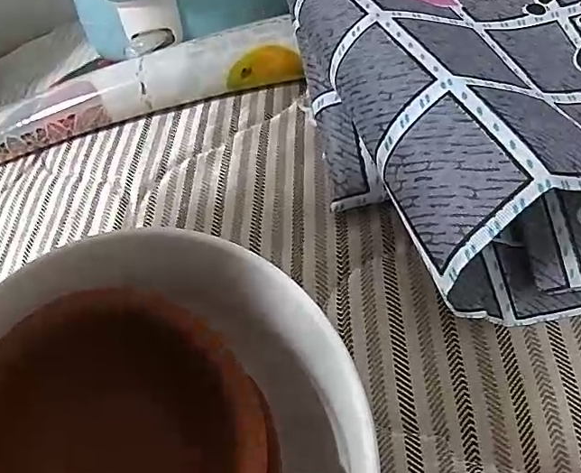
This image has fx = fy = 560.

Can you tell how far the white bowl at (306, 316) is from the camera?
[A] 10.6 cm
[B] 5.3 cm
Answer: A
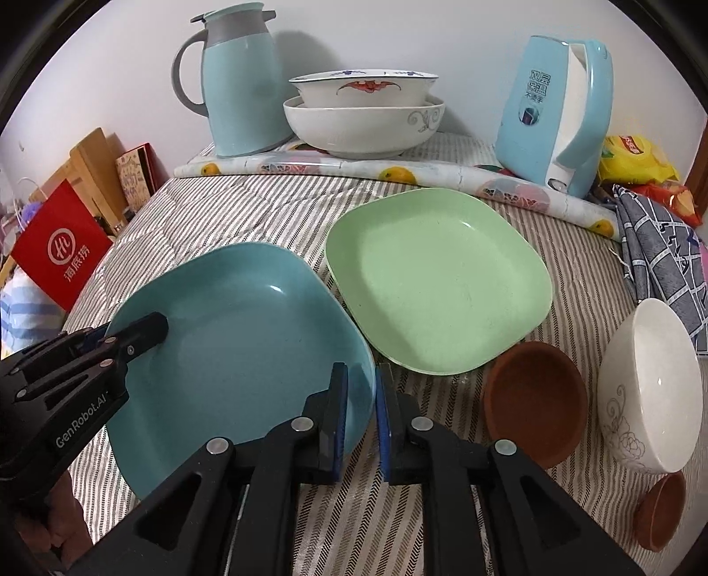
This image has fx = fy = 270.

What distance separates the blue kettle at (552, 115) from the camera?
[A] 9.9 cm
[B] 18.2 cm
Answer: B
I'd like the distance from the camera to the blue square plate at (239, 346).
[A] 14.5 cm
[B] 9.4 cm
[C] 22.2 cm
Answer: A
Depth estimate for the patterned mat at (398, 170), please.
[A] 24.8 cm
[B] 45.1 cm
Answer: A
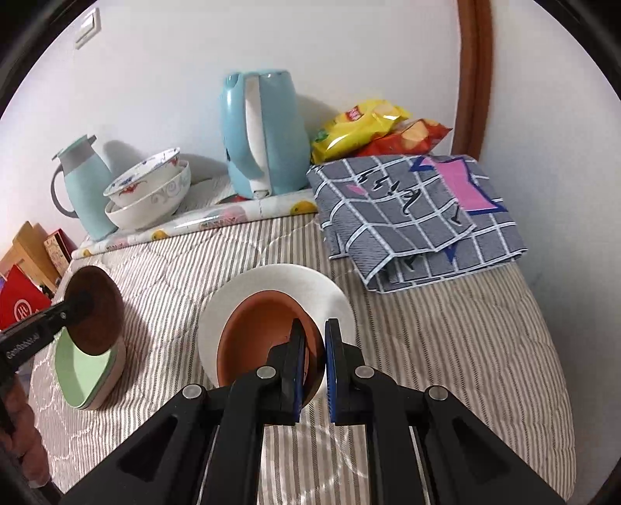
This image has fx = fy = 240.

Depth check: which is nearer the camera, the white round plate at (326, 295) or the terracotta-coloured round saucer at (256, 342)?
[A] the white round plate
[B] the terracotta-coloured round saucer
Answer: B
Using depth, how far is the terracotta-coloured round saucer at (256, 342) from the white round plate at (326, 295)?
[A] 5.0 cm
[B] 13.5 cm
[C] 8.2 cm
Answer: C
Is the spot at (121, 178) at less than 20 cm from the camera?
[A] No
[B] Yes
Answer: A
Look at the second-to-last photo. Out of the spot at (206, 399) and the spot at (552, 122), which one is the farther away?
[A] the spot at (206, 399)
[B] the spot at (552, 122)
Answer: B
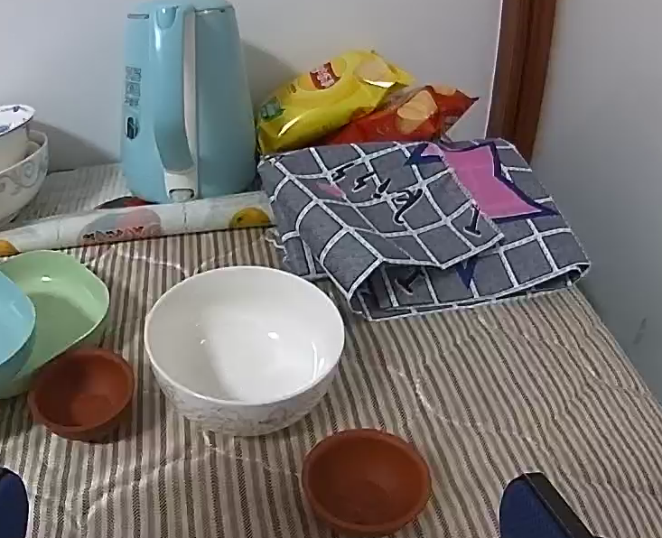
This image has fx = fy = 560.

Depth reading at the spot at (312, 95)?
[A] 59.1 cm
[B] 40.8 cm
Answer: A
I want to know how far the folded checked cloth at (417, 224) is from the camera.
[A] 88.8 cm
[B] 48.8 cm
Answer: B
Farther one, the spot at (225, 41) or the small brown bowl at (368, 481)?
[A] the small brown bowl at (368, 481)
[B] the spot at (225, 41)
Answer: B
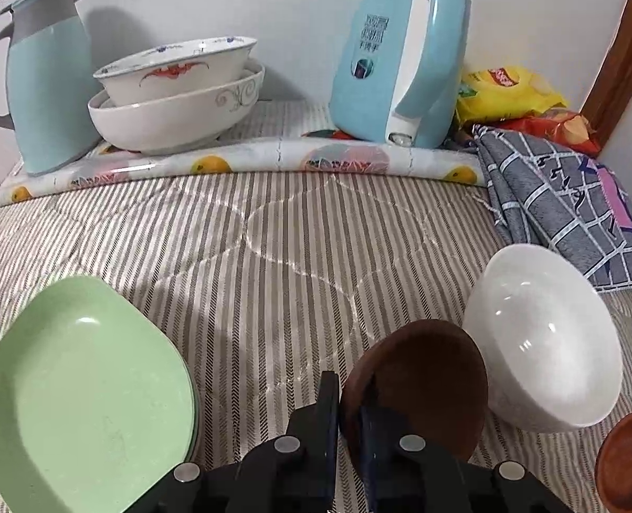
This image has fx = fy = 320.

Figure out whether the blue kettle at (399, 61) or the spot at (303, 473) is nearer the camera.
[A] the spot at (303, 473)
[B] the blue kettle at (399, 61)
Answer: A
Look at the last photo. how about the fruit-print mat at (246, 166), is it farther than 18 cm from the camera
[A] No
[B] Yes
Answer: B
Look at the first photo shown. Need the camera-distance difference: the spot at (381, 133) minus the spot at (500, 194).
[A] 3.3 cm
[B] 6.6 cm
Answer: A
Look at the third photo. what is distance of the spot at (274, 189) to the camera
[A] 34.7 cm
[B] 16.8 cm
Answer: A
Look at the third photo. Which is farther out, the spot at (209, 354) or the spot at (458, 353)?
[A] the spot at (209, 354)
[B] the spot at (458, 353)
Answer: B
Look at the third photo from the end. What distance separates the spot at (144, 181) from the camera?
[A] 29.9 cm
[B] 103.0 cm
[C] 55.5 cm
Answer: A
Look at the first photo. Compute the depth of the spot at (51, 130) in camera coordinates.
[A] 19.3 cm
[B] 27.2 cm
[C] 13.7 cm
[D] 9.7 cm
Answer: B
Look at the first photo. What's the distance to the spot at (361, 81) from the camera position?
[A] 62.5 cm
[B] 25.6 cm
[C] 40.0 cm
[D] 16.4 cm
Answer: D
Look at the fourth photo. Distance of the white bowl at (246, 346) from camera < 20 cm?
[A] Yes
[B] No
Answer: B
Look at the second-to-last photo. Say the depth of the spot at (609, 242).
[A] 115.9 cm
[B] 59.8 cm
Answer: B
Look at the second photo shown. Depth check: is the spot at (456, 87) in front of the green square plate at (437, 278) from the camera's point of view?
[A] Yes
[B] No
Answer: B
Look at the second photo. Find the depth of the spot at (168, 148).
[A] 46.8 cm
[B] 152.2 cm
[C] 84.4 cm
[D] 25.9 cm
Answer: A
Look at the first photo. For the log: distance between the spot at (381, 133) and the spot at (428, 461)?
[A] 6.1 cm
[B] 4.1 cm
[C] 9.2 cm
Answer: C
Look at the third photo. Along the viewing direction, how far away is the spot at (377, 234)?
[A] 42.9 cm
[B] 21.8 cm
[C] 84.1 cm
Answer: B
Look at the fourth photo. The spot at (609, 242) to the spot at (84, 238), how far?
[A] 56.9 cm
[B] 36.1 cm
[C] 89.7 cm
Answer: A
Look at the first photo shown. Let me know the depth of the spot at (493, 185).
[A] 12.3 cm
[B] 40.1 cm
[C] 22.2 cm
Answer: A
